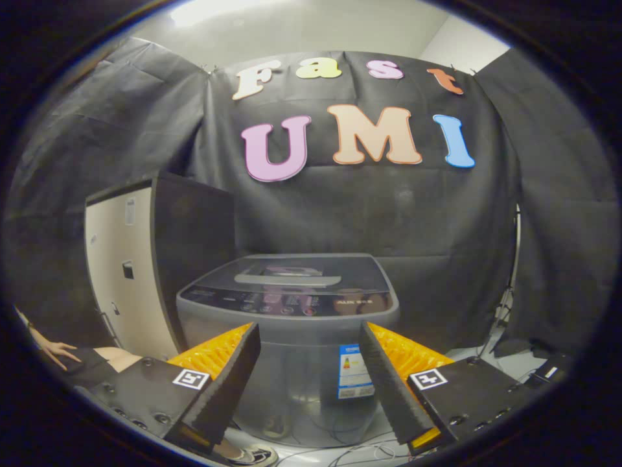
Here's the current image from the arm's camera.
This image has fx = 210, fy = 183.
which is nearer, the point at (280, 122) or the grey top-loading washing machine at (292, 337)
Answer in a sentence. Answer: The nearer one is the grey top-loading washing machine at (292, 337).
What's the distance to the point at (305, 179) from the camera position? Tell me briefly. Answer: Around 74.3 cm.
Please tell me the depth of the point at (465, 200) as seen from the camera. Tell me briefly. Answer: About 64.3 cm from the camera.
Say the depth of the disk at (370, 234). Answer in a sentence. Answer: This photo doesn't show any disk.
